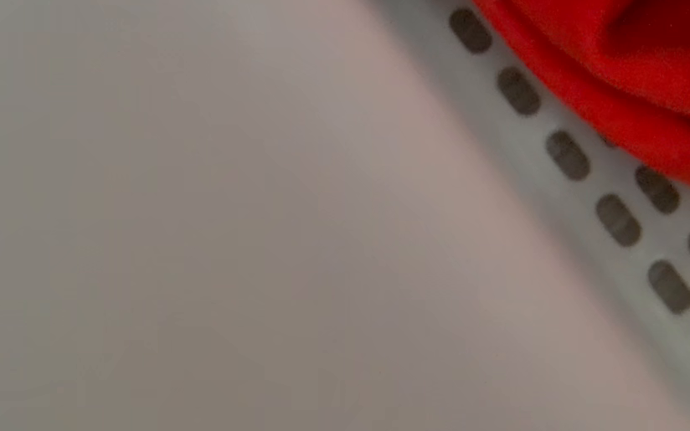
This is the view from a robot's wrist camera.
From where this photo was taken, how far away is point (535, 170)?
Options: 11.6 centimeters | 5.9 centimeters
11.6 centimeters
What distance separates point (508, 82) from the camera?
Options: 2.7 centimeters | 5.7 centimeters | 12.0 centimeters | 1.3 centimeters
12.0 centimeters
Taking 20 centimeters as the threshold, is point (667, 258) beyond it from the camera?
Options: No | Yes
No
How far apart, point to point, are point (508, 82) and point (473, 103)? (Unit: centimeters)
0.8 centimeters.
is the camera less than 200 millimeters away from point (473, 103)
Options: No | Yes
Yes
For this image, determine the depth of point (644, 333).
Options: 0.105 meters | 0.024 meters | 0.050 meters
0.105 meters
